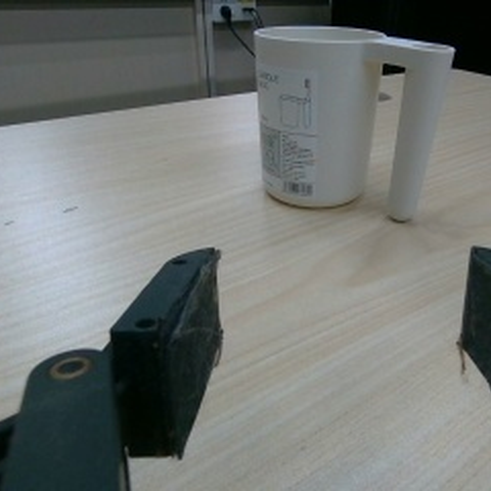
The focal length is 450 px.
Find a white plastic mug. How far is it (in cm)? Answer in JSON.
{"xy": [320, 113], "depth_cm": 24.1}
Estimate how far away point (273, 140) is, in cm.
26.0
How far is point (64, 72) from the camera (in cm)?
132.7
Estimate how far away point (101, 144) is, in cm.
36.4
